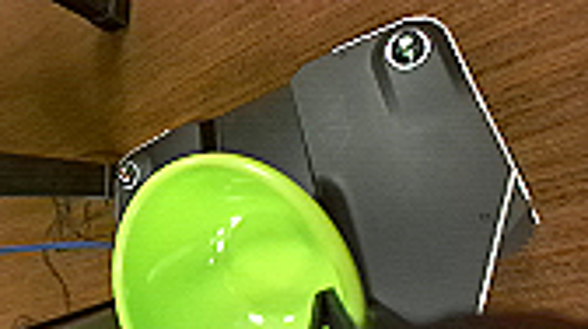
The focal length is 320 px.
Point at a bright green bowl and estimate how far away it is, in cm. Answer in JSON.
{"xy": [232, 250], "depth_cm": 16.9}
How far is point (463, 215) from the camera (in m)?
0.360
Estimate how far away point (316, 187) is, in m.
0.445
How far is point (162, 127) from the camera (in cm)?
90.4
